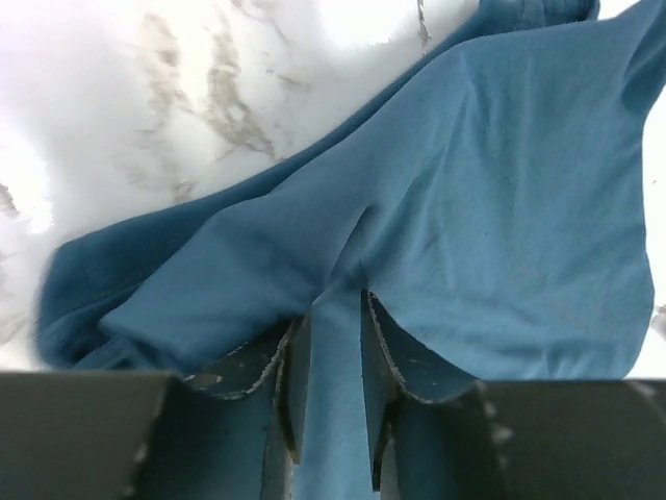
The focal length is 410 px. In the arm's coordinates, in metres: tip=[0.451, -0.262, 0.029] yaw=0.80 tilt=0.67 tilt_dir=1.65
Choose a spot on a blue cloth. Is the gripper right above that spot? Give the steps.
Blue cloth: at (477, 197)
Going straight down, the gripper lands at: (334, 302)
Offset right in the picture ≈ 0.062 m
Offset up in the picture ≈ 0.032 m
Picture right, in the arm's axes = (cos(yaw), sin(yaw)) = (cos(0.80), sin(0.80)) = (0.697, 0.717)
Picture up, in the arm's axes = (-sin(yaw), cos(yaw)) = (-0.717, 0.697)
Move = offset right × picture right + offset up × picture up = 0.062 × (0.697, 0.717) + 0.032 × (-0.717, 0.697) = (0.020, 0.067) m
New position = tip + move = (0.451, -0.262) + (0.020, 0.067) = (0.471, -0.195) m
Distance to move = √(0.020² + 0.067²) = 0.070 m
Lined up (within 0.02 m)? 0.070 ≥ 0.02, so no
